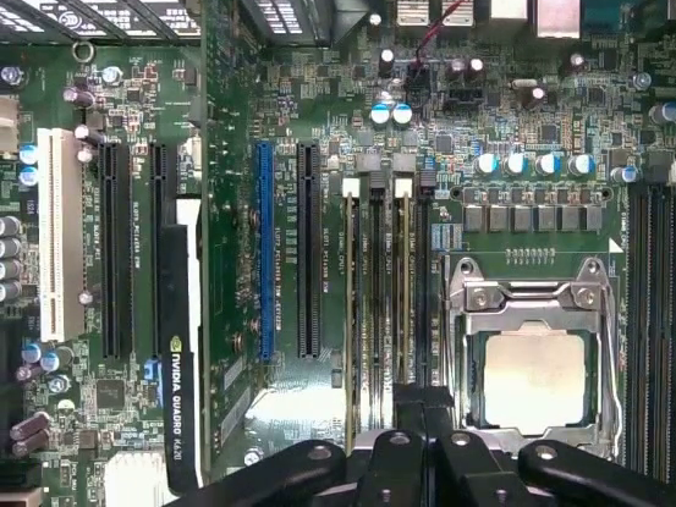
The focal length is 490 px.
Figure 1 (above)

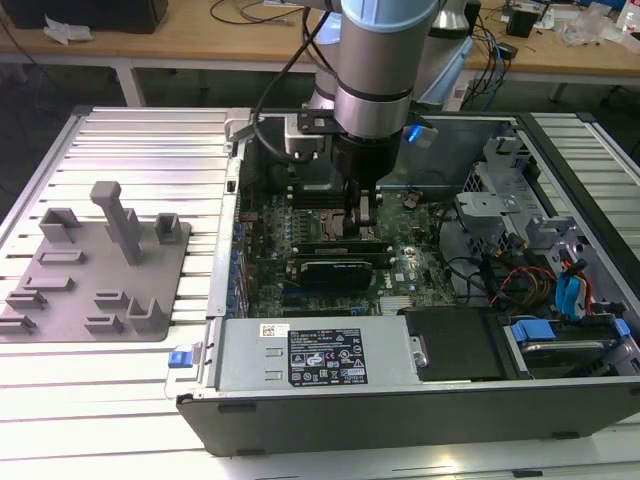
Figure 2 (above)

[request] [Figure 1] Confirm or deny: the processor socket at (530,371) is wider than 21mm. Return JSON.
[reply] {"answer": true}
